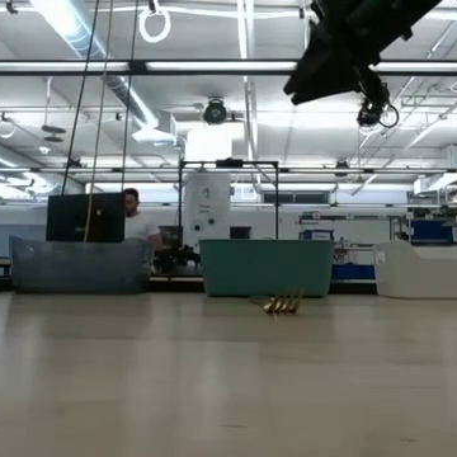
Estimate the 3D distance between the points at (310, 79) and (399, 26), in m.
0.106
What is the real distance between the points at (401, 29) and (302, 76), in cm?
11.5
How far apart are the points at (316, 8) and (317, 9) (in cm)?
0.2
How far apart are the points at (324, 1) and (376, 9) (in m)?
0.082
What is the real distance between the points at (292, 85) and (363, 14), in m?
0.102
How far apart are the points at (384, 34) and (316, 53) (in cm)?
7.3
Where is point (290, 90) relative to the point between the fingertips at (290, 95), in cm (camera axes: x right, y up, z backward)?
-0.1, 0.1, 1.6
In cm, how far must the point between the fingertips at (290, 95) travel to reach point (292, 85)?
1.9
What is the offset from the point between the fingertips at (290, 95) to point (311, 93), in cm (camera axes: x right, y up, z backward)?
2.5, 0.2, 0.2
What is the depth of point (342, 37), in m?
0.430
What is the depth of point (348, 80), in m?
0.475
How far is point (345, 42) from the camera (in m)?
0.437
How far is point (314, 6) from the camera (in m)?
0.498
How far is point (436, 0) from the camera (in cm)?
43.5
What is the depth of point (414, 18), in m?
0.441
